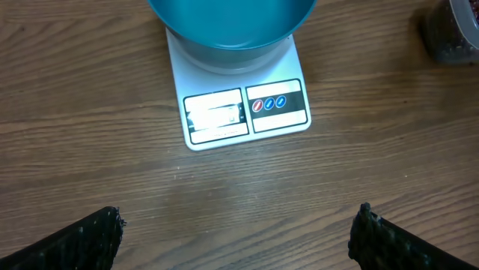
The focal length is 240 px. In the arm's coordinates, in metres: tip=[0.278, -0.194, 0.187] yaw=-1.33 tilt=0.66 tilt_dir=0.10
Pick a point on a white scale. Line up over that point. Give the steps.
White scale: pixel (243, 104)
Going straight down, the gripper lands at: (220, 195)
Offset right in the image ≈ 0.023 m
Offset up in the image ≈ 0.105 m
Image right, in the arm's axes = (cos(yaw), sin(yaw)) = (cos(-1.33), sin(-1.33)) = (0.238, -0.971)
Image up, in the arm's axes = (-sin(yaw), cos(yaw)) = (0.971, 0.238)
Move = offset right × image right + offset up × image up = 0.023 × (0.238, -0.971) + 0.105 × (0.971, 0.238) = (0.107, 0.003) m
Target = tip + move = (0.278, -0.194) + (0.107, 0.003) = (0.385, -0.191) m
Length of the move = √(0.107² + 0.003²) = 0.107 m
Lined up already (within 0.02 m)? 0.107 ≥ 0.02, so no
